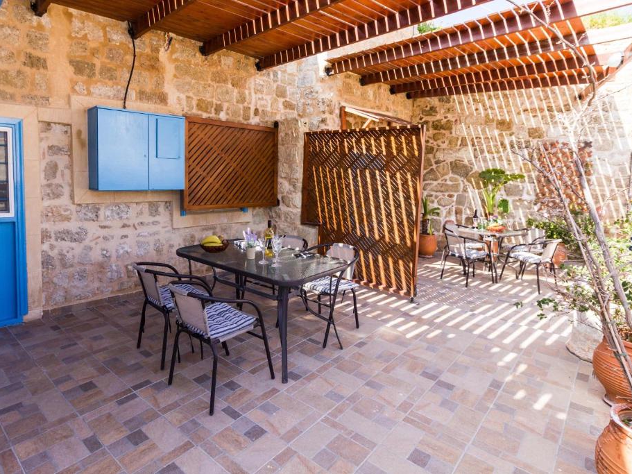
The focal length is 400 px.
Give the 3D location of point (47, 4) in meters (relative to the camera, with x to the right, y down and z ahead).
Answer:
(-2.52, -2.18, 3.70)

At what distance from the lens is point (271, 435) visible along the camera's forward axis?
243cm

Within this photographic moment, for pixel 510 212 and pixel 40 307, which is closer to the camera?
pixel 40 307

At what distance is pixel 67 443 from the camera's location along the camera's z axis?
90.2 inches

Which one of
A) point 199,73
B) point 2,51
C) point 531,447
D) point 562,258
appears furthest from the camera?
point 562,258

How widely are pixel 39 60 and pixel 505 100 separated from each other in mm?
7349

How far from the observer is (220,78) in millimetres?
5510

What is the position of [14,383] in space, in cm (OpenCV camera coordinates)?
(-221, 107, 288)

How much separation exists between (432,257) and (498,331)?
3.65 m

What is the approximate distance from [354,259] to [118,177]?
2.71 m

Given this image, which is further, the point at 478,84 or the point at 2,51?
the point at 478,84

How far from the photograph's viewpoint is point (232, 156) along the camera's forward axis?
5680 millimetres

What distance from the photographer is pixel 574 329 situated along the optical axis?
146 inches

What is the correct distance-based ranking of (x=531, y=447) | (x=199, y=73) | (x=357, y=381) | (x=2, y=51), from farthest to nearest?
(x=199, y=73), (x=2, y=51), (x=357, y=381), (x=531, y=447)

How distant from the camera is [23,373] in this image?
3019mm

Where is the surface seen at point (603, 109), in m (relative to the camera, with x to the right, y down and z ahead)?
(4.75, -2.11, 6.66)

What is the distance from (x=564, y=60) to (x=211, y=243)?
5.36 metres

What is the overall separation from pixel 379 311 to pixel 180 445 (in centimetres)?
286

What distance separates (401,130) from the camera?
503cm

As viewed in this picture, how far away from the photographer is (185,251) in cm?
401

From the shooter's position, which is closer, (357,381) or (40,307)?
(357,381)

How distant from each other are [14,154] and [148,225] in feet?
5.23

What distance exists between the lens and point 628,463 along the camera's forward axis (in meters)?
1.89
